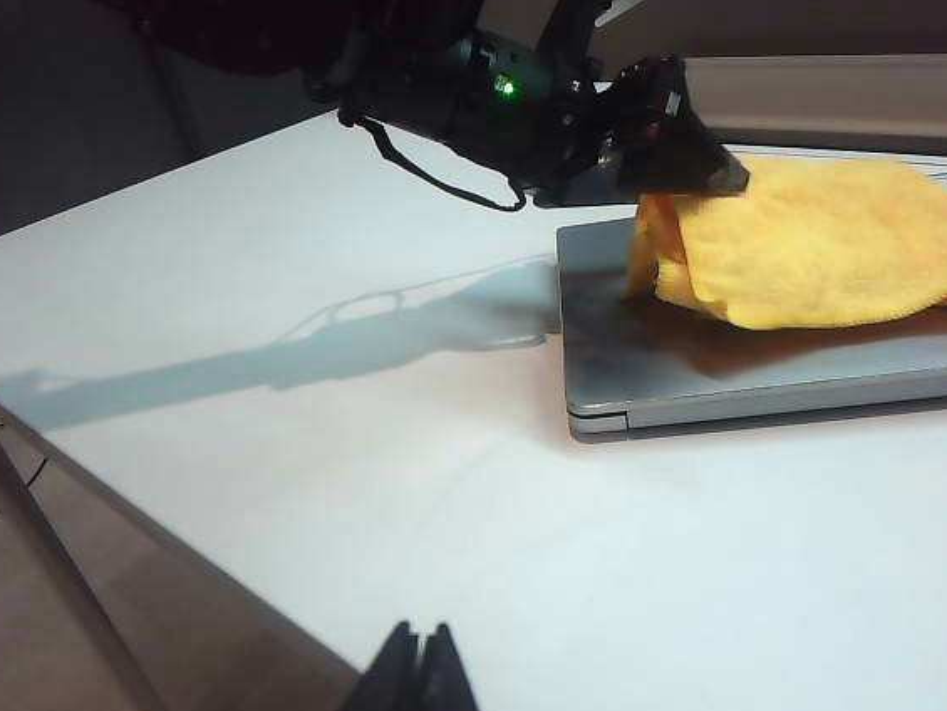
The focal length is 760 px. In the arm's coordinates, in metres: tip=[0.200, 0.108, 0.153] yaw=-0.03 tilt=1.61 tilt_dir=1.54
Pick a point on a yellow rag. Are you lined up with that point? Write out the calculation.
Yellow rag: at (830, 242)
Where the gripper would land if it went straight down: below the picture
Gap right in the picture ≈ 0.155 m
Gap up in the picture ≈ 0.288 m
Picture right, in the arm's axes = (cos(yaw), sin(yaw)) = (cos(-0.03), sin(-0.03)) = (1.000, -0.030)
Picture up, in the arm's axes = (-sin(yaw), cos(yaw)) = (0.030, 1.000)
Move = gap right · picture right + gap up · picture up = 0.155 · (1.000, -0.030) + 0.288 · (0.030, 1.000) = (0.164, 0.283) m
Target = tip + move = (0.200, 0.108) + (0.164, 0.283) = (0.364, 0.391) m
Length of the move = √(0.164² + 0.283²) = 0.327 m
Lined up (within 0.02 m)? 0.327 ≥ 0.02, so no
